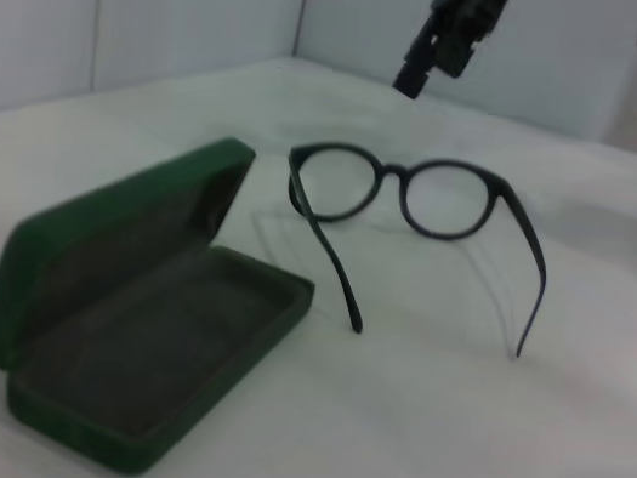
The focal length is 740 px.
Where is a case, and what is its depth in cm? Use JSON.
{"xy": [124, 324], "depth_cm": 32.6}
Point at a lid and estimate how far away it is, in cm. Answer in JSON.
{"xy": [80, 250], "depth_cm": 26.4}
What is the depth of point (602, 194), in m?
0.647
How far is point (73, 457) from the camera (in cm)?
26.6
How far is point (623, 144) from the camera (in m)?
0.818
